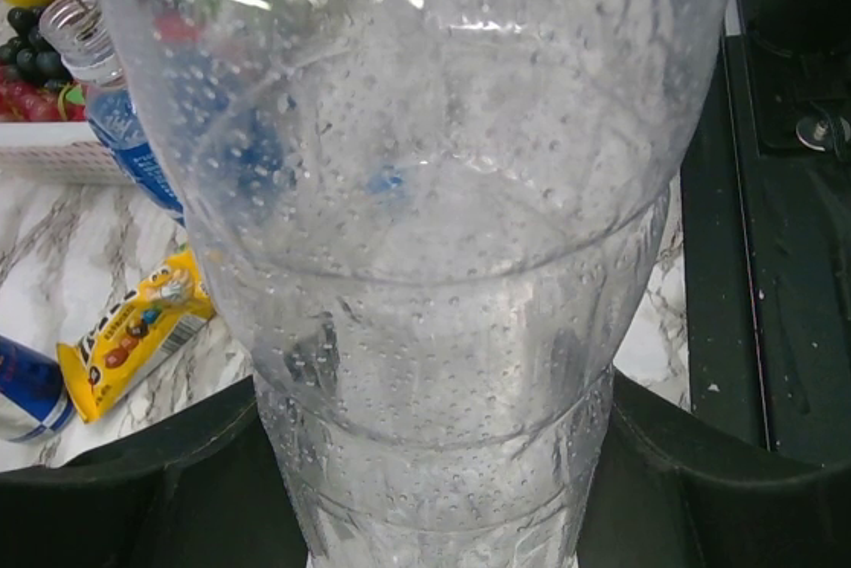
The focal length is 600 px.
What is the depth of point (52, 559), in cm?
5.2
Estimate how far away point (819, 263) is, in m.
0.330
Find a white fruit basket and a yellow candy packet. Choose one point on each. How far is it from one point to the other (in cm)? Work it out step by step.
White fruit basket: at (3, 147), depth ≈ 36.8 cm
Yellow candy packet: at (159, 315), depth ≈ 37.3 cm
Offset in the image plane ≈ 14.2 cm
Depth offset = 37.3 - 36.8 = 0.5 cm
Total distance = √(offset in the image plane² + depth offset²) = √(14.2² + 0.5²) = 14.2 cm
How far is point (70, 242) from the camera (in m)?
0.456
